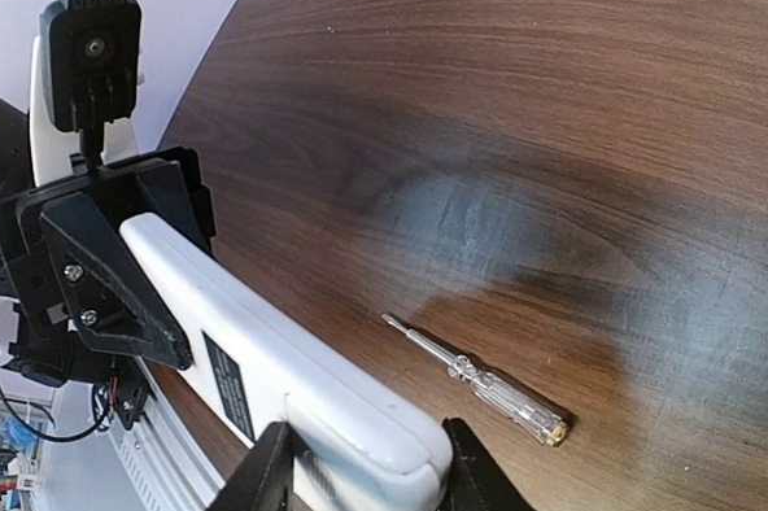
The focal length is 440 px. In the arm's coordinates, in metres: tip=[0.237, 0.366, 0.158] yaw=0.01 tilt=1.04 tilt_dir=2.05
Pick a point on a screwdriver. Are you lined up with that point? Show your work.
Screwdriver: at (536, 416)
Spot straight below the gripper: (366, 441)
Offset right in the picture: about 0.000 m
Offset up in the picture: about -0.002 m
Picture right, in the arm's axes = (cos(yaw), sin(yaw)) = (cos(0.01), sin(0.01)) = (1.000, 0.010)
Picture up, in the arm's axes = (-sin(yaw), cos(yaw)) = (-0.010, 1.000)
Move = offset right * picture right + offset up * picture up = 0.000 * (1.000, 0.010) + (-0.002) * (-0.010, 1.000) = (0.000, -0.002) m
New position = tip + move = (0.237, 0.366) + (0.000, -0.002) = (0.237, 0.364) m
Length of the move = sqrt(0.000^2 + (-0.002)^2) = 0.002 m
Lined up (within 0.02 m)? 0.002 < 0.02, so yes
